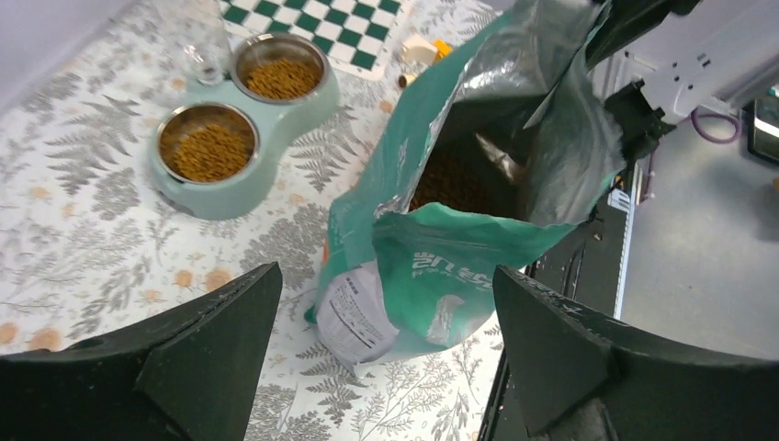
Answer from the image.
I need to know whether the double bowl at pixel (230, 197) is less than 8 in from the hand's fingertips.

nope

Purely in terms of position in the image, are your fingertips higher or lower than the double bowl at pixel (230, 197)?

lower

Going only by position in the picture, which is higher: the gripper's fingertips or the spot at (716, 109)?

the spot at (716, 109)

